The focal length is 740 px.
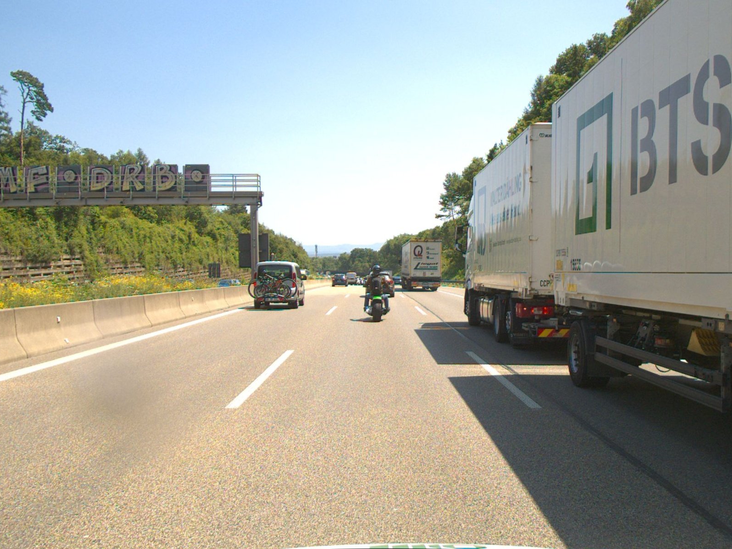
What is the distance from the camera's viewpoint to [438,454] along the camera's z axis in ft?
20.3

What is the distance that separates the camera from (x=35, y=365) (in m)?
11.8

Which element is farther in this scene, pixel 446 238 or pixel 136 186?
pixel 446 238

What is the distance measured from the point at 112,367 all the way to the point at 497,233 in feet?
28.1

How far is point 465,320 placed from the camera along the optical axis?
23.0m

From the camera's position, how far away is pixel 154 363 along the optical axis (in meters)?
12.4

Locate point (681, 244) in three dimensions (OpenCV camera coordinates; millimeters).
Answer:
(2865, -257, 6625)

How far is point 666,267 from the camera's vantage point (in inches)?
271

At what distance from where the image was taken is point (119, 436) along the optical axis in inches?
273

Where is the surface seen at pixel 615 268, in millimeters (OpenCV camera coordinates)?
(2889, -69, 8479)

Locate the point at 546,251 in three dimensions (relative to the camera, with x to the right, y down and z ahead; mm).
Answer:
(3011, -368, 12256)

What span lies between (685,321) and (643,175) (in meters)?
1.61

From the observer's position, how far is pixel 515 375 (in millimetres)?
10891

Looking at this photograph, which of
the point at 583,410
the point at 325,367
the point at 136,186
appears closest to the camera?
the point at 583,410

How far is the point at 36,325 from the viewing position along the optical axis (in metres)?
13.4

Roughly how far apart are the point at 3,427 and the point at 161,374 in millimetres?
3726

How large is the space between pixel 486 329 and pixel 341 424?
41.1 feet

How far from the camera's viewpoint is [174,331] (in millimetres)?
18253

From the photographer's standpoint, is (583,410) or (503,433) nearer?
(503,433)

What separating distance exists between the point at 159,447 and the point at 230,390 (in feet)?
10.3

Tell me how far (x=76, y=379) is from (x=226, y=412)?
3.65 metres

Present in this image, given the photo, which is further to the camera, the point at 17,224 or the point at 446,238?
the point at 17,224

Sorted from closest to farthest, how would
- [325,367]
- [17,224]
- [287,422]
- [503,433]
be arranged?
1. [503,433]
2. [287,422]
3. [325,367]
4. [17,224]
